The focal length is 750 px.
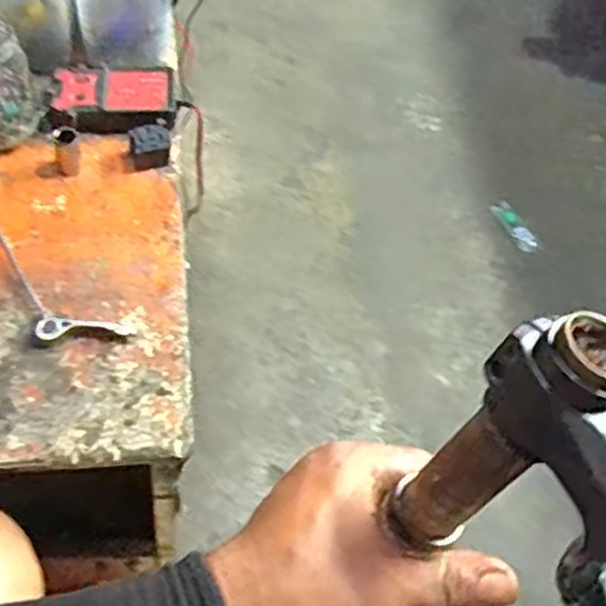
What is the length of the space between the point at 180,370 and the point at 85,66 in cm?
29.3

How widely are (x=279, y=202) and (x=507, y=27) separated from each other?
2.307 feet

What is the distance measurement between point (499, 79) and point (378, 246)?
43.2 cm

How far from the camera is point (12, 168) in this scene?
60.6 cm

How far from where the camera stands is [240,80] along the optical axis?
132.4 cm

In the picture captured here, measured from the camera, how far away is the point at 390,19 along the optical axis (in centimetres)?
155.5

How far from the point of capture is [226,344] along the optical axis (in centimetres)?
108.8

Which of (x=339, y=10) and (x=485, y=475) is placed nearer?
(x=485, y=475)

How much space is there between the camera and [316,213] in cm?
120.3

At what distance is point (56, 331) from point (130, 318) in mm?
53

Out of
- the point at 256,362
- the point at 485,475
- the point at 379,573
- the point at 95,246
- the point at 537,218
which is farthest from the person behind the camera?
the point at 537,218

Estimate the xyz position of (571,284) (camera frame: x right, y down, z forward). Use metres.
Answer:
(0.413, -0.033, 1.200)

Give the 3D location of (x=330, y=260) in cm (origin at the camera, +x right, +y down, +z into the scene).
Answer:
(4.1, -6.8, 116.5)

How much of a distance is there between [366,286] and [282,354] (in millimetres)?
171

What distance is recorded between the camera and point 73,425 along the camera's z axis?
1.679 feet

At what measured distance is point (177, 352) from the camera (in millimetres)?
548

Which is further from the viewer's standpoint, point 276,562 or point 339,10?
point 339,10

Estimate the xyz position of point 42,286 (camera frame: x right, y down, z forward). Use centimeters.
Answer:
(-19.7, -1.3, 55.9)

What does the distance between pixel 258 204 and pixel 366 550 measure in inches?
35.27

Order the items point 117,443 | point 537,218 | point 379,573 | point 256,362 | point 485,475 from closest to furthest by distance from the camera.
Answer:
point 485,475 → point 379,573 → point 117,443 → point 256,362 → point 537,218

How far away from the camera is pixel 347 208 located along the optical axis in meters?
1.21

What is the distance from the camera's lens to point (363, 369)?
110.5 cm

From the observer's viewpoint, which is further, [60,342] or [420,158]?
[420,158]
